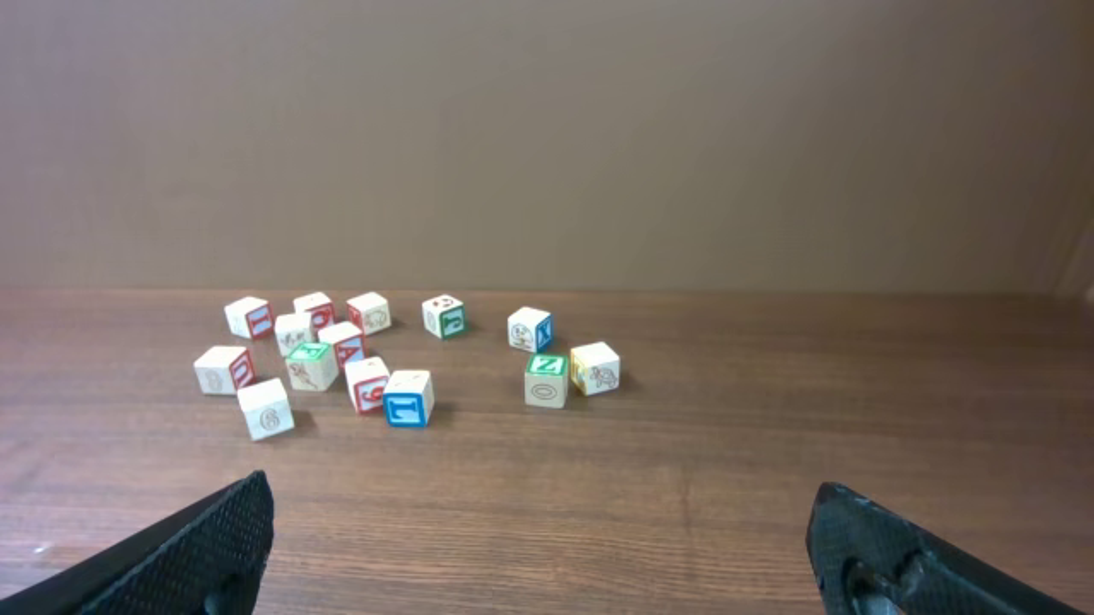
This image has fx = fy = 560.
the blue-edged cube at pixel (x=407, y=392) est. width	0.04m
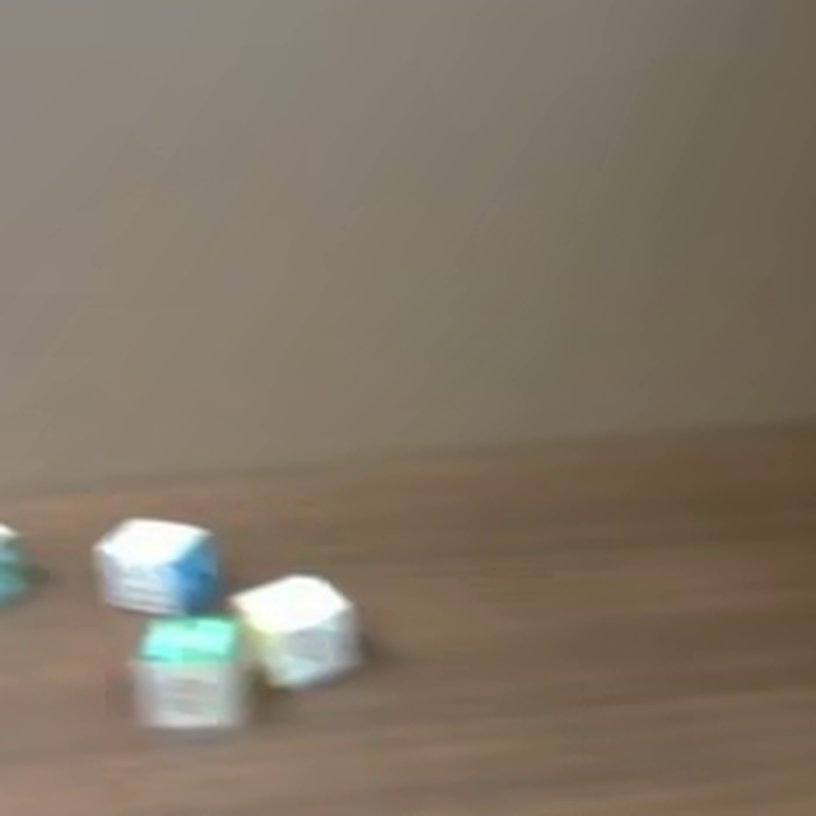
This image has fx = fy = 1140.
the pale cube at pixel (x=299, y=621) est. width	0.04m
